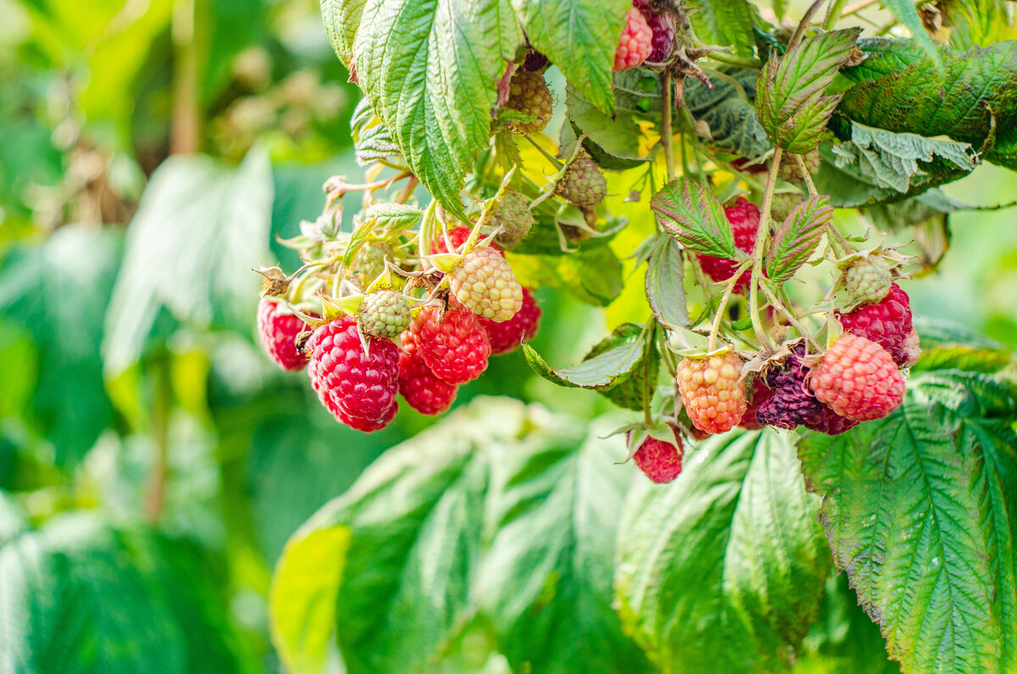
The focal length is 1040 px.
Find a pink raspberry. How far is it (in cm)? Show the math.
Position in the image: (352, 370)
Edges: (319, 327), (387, 414)
Span in the image = √((387 - 319)² + (414 - 327)²) = 110 px
Actual span ≈ 2.4 cm
Distance from the camera = focal length · actual span / span in the image = 1040 · 2.4 / 110 = 22.7 cm
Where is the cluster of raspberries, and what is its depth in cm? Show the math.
Position in the image: (406, 341)
Edges: (281, 368), (536, 304)
Span in the image = √((536 - 281)² + (368 - 304)²) = 263 px
Actual span ≈ 5.7 cm
Distance from the camera = focal length · actual span / span in the image = 1040 · 5.7 / 263 = 22.5 cm
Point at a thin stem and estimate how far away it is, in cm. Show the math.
Position in the image: (761, 247)
Edges: (761, 342), (779, 147)
Span in the image = √((779 - 761)² + (342 - 147)²) = 196 px
Actual span ≈ 4.0 cm
Distance from the camera = focal length · actual span / span in the image = 1040 · 4.0 / 196 = 21.2 cm
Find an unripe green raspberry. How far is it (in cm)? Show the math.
Position in the image: (486, 285)
Edges: (462, 261), (514, 314)
Span in the image = √((514 - 462)² + (314 - 261)²) = 74 px
Actual span ≈ 1.6 cm
Distance from the camera = focal length · actual span / span in the image = 1040 · 1.6 / 74 = 22.5 cm
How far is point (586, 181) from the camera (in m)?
0.225
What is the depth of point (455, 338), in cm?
22.1
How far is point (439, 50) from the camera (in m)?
0.206
